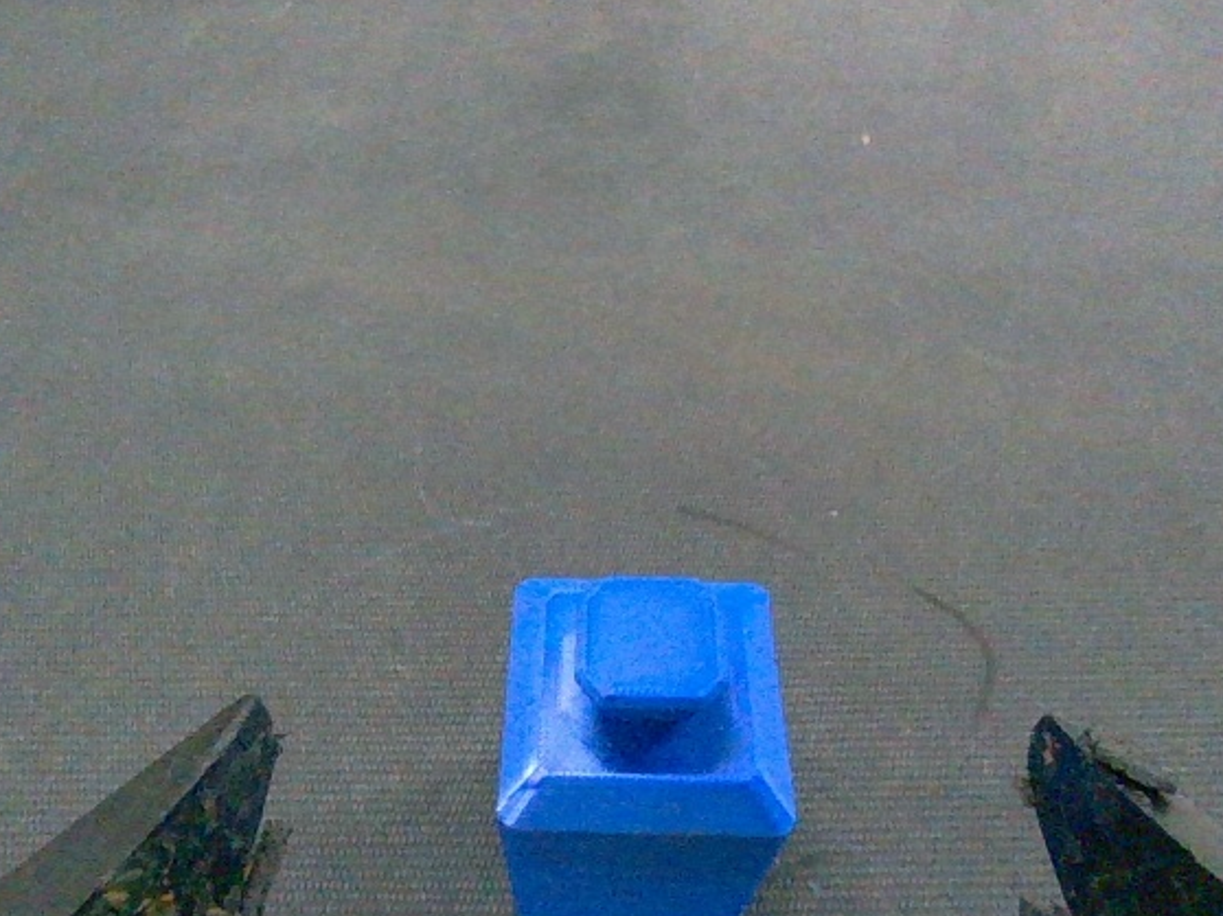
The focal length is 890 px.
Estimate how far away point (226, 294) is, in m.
0.332
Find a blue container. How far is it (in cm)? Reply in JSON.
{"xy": [647, 796], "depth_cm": 12.8}
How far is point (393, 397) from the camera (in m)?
0.293
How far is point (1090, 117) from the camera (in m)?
0.456
